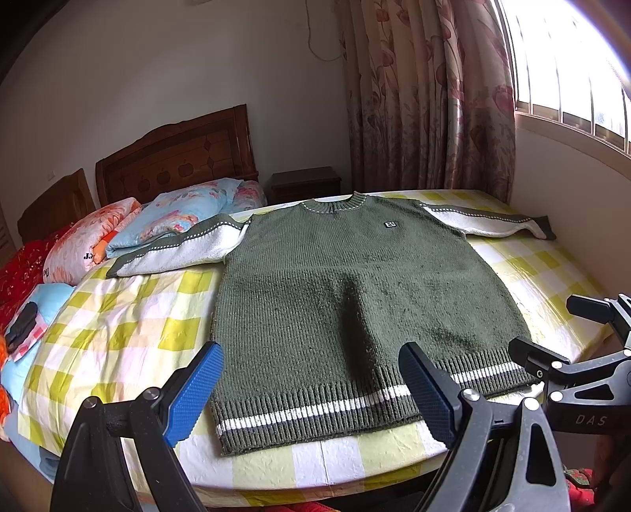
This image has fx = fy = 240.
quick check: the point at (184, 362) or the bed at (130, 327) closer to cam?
the point at (184, 362)
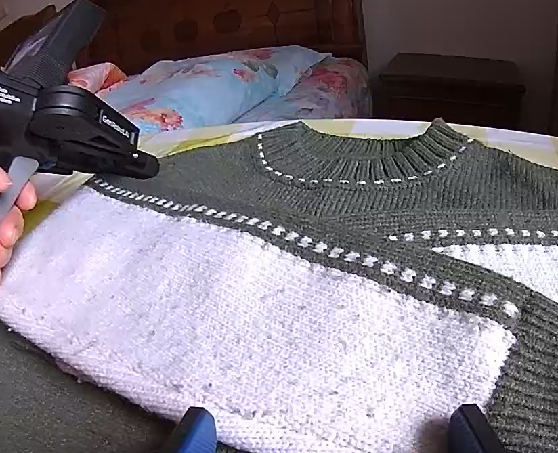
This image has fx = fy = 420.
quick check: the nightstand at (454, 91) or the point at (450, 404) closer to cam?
the point at (450, 404)
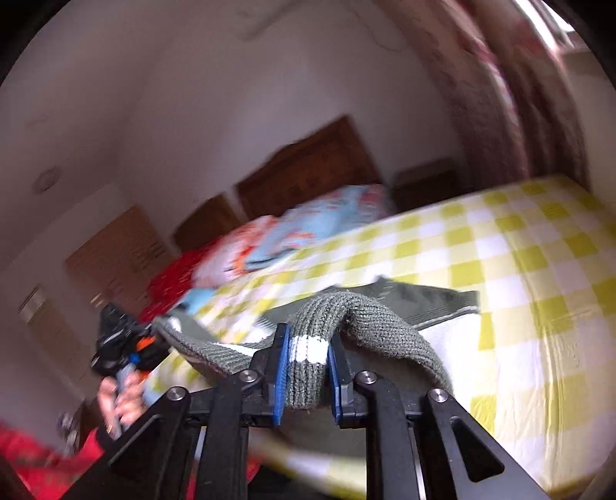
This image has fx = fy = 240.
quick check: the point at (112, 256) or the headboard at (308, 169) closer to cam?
the headboard at (308, 169)
